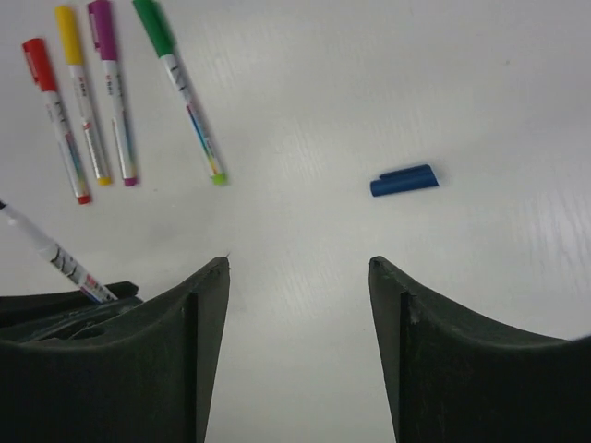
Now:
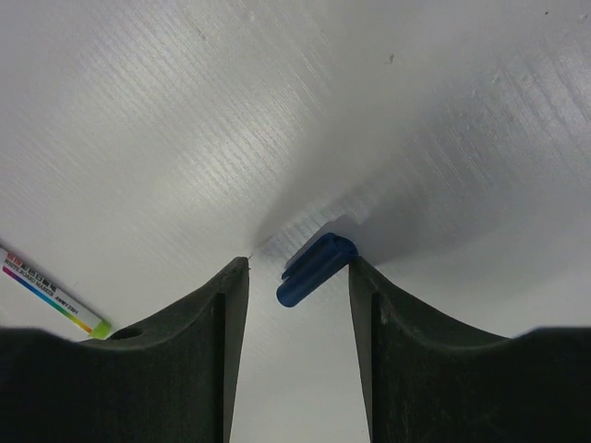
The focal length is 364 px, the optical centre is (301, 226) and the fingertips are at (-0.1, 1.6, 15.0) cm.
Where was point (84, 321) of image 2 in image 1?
[216, 165]
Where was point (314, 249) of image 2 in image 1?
[412, 170]
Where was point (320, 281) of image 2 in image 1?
[408, 188]
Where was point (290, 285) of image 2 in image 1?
[384, 182]
